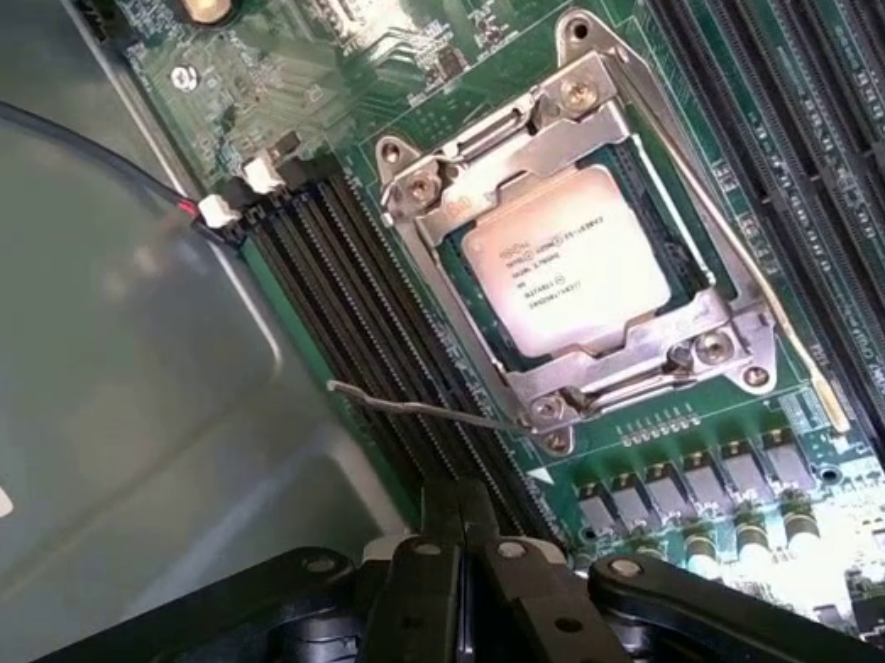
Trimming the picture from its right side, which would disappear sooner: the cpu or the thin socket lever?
the cpu

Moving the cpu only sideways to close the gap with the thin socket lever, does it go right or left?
left

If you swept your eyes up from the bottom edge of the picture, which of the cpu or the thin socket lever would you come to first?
the thin socket lever

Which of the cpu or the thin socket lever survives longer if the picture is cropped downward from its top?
the thin socket lever

